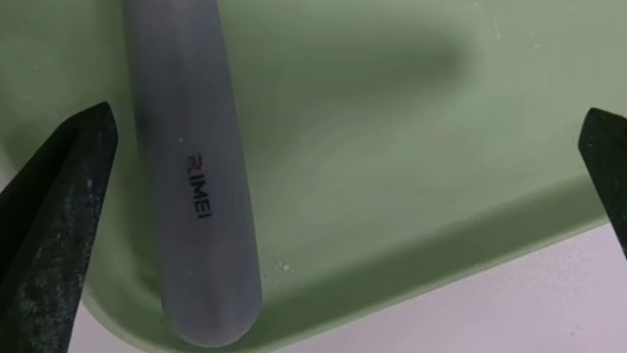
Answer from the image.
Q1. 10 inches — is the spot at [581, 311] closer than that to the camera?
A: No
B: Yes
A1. B

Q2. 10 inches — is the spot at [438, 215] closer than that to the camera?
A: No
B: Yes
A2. B

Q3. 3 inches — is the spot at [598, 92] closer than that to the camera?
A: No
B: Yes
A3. A

